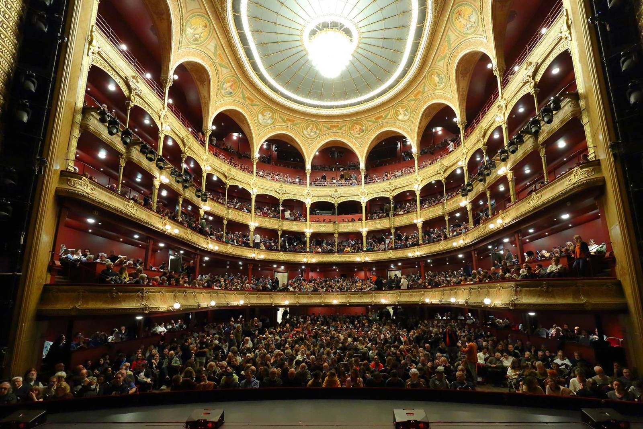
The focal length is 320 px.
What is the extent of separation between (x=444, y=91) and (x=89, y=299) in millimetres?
22381

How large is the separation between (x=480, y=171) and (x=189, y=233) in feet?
51.7

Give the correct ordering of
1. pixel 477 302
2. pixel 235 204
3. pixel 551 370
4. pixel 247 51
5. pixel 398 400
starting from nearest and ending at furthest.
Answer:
pixel 398 400, pixel 551 370, pixel 477 302, pixel 247 51, pixel 235 204

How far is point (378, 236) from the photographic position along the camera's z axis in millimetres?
28766

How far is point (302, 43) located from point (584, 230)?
59.9ft

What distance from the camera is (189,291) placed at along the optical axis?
14.1m

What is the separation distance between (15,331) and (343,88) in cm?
2332

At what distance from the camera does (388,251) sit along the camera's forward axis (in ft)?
82.6

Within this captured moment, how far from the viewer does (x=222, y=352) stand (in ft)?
39.0

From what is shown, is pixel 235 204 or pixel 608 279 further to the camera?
pixel 235 204

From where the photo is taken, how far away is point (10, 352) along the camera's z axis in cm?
798

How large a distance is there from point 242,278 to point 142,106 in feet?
47.3

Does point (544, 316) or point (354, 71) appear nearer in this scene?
point (544, 316)

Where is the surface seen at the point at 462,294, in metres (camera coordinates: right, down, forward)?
(6.55, 3.70, 14.99)

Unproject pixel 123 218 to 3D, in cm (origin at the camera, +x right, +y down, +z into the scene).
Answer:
(-783, 18, 1279)

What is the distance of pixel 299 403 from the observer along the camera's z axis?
16.2ft

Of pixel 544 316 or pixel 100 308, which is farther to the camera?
pixel 544 316

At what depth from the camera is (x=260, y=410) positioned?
15.3 feet

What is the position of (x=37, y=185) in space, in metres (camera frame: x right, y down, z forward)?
(-7.92, -0.81, 9.01)

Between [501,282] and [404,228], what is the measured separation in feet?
55.4

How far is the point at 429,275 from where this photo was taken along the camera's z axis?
23531 mm

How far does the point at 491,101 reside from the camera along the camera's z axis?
1844cm

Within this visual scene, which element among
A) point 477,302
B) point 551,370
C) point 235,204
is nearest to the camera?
point 551,370
